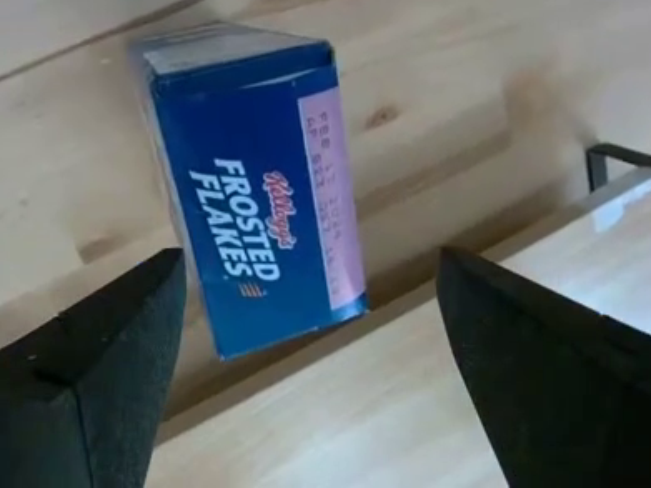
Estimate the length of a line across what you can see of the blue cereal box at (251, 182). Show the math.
True size ≈ 4.1 cm
Opposite edges: (173, 202), (347, 158)
Size in pixels = √((347 - 173)² + (202 - 158)²) = 179 px
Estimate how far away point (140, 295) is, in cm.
8.2
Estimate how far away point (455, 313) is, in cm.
9.8
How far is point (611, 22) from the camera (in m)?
0.284
